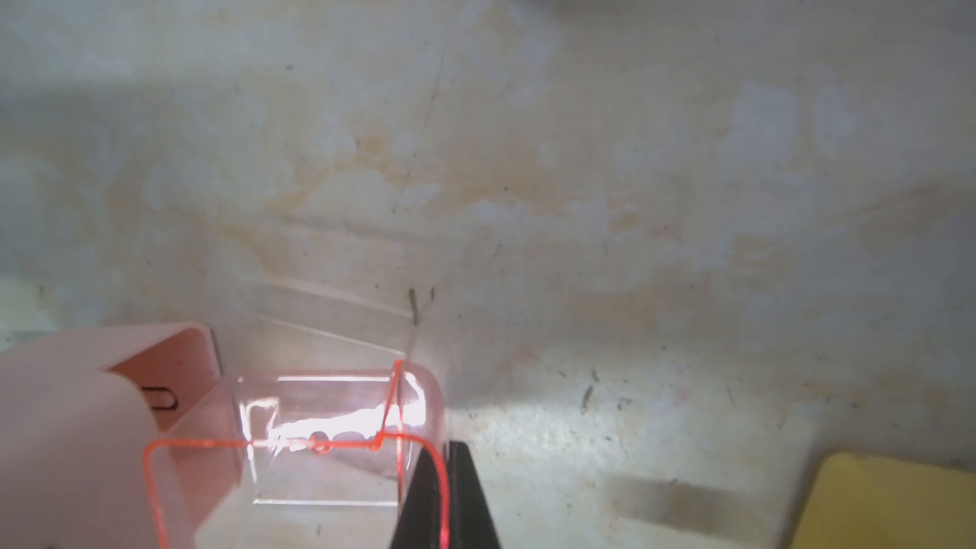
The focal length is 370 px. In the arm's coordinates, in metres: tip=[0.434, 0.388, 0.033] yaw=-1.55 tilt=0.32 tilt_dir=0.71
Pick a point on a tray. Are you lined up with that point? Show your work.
Tray: at (324, 432)
Going straight down, the gripper lands at: (459, 403)
Offset right in the image ≈ -0.042 m
Offset up in the image ≈ -0.013 m
Image right, in the arm's axes = (cos(yaw), sin(yaw)) = (cos(-1.55), sin(-1.55)) = (0.021, -1.000)
Image up, in the arm's axes = (-sin(yaw), cos(yaw)) = (1.000, 0.021)
Move = offset right × image right + offset up × image up = -0.042 × (0.021, -1.000) + (-0.013) × (1.000, 0.021) = (-0.014, 0.042) m
Goal = tip + move = (0.434, 0.388) + (-0.014, 0.042) = (0.420, 0.430) m
Length of the move = √((-0.014)² + 0.042²) = 0.044 m
Lined up (within 0.02 m)? 0.044 ≥ 0.02, so no
